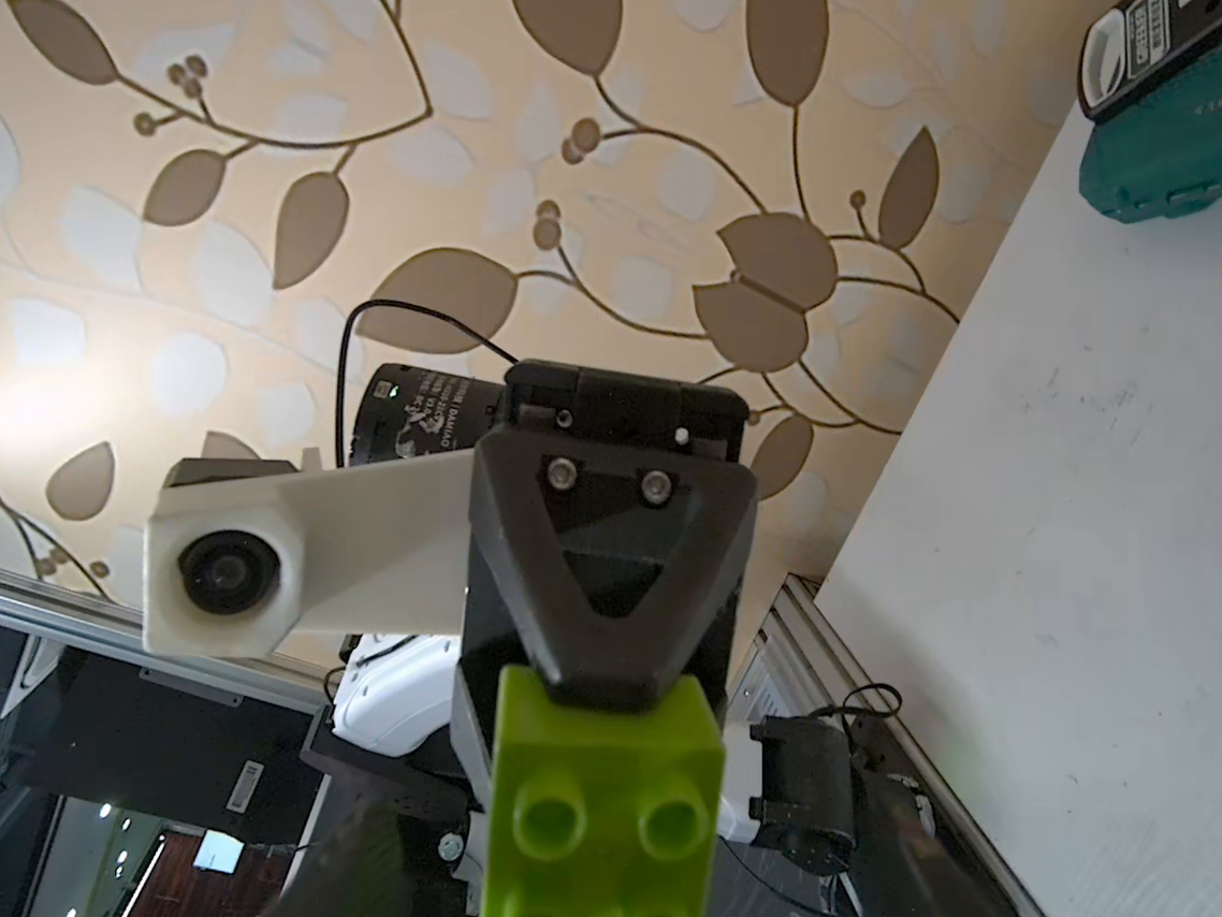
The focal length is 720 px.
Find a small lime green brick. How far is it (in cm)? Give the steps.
Position in the image: (601, 780)
Endpoints: (491, 816), (714, 833)
Size in pixels = √((714 − 491)² + (833 − 816)²) = 224 px
True size ≈ 3.3 cm
Depth = focal length × true size ÷ size in pixels = 720 × 3.3 ÷ 224 = 10.6 cm
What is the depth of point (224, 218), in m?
0.670
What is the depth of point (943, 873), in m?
0.076
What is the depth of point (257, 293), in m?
0.695
